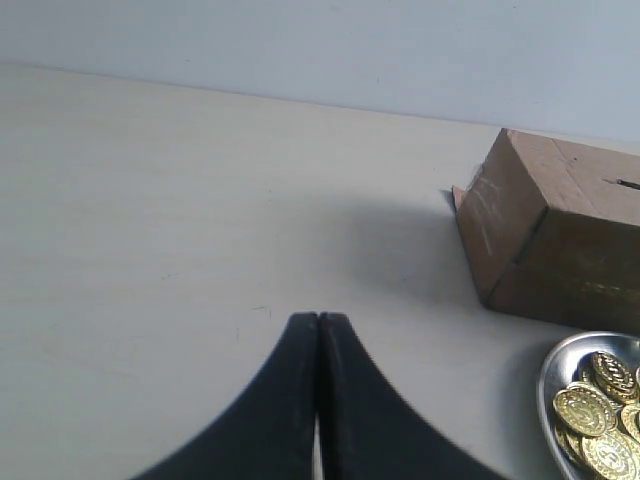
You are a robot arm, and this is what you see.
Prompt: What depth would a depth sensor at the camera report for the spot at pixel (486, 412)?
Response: About 32.2 centimetres.

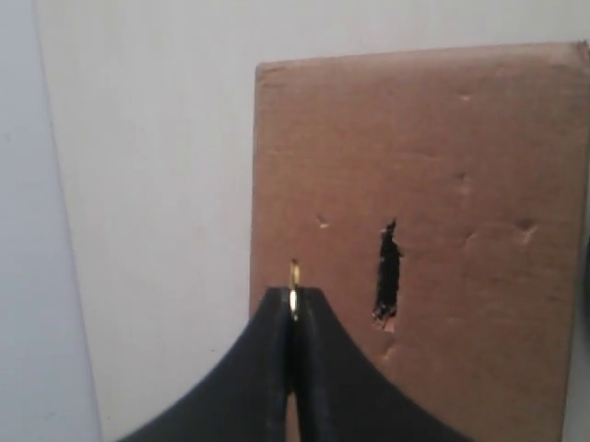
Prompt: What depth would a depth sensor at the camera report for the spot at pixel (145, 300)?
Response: About 39.7 centimetres.

